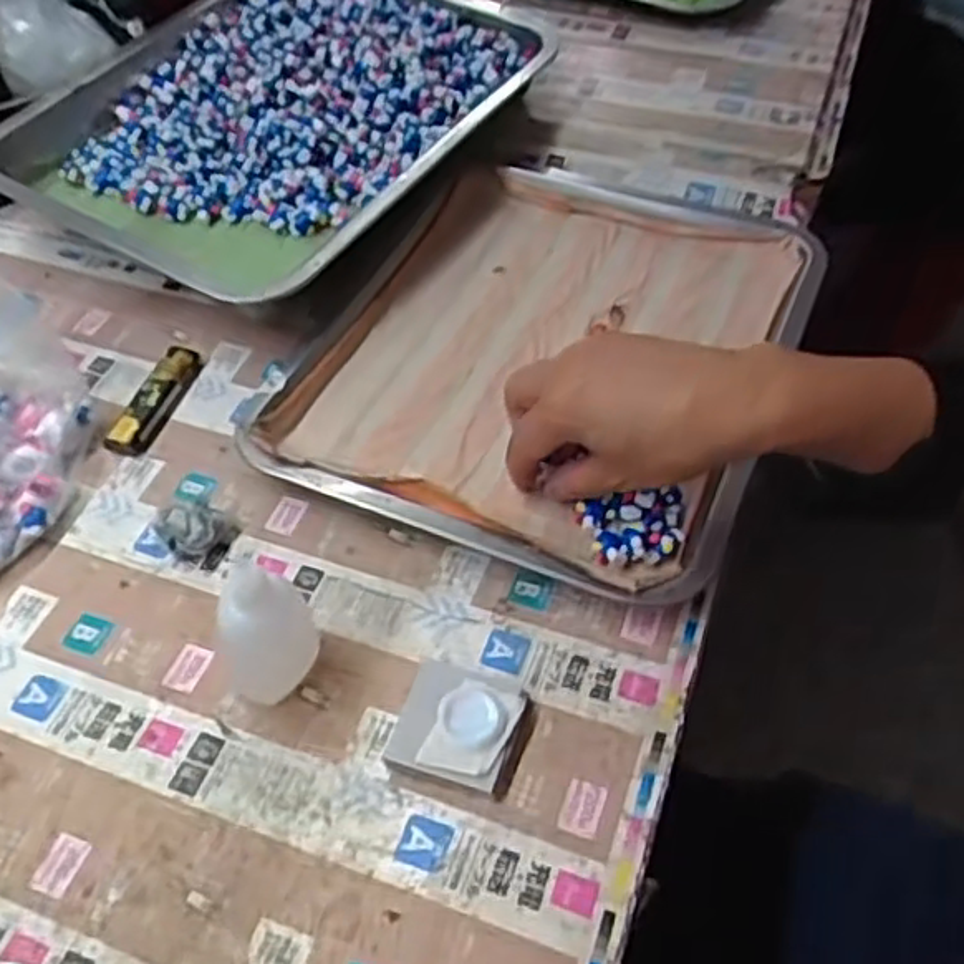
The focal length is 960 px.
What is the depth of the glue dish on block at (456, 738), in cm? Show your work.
Edge pixels: (402, 708), (524, 747)
Actual span ~ 5.6 cm
Span in the image = sqrt((524 - 402)**2 + (747 - 708)**2) = 128 px
Distance from the camera = focal length * actual span / span in the image = 960 * 5.6 / 128 = 42.0 cm
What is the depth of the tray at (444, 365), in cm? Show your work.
Edge pixels: (295, 361), (734, 517)
Actual span ~ 27.7 cm
Span in the image = sqrt((734 - 295)**2 + (517 - 361)**2) = 466 px
Distance from the camera = focal length * actual span / span in the image = 960 * 27.7 / 466 = 57.1 cm
